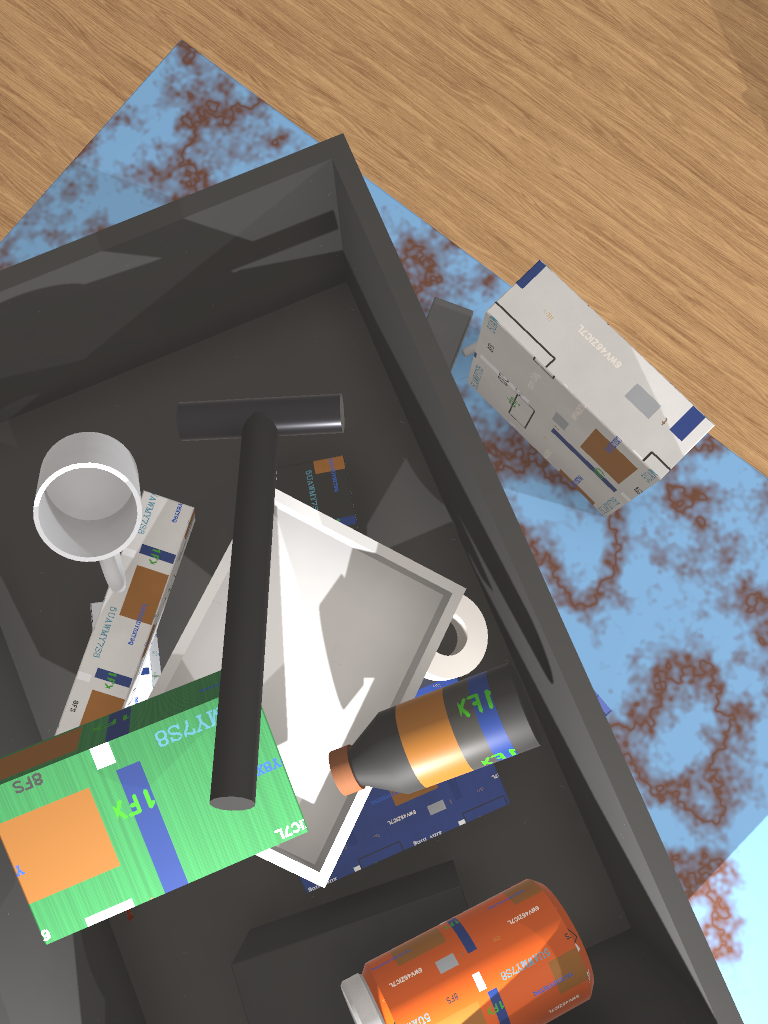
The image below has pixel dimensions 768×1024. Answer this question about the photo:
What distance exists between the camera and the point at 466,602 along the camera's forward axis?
758mm

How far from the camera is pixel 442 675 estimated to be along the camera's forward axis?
0.738 metres

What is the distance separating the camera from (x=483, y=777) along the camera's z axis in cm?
76.3

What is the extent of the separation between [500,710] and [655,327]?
1163 millimetres

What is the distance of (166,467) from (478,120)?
1097 mm

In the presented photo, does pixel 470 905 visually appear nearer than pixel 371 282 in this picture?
No

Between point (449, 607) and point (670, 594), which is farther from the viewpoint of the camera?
point (670, 594)

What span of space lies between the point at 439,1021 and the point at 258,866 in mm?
234

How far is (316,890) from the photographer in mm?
812

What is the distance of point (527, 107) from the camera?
5.618 ft

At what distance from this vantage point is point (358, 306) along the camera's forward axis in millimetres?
875

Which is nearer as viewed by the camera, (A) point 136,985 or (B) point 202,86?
(A) point 136,985

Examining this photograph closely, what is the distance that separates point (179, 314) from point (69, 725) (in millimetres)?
321

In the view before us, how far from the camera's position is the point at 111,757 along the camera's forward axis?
59.4 cm

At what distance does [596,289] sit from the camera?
1665mm

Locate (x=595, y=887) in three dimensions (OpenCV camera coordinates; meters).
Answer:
(0.166, 0.294, 0.811)

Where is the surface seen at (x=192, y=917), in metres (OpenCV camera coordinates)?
(-0.150, 0.317, 0.810)
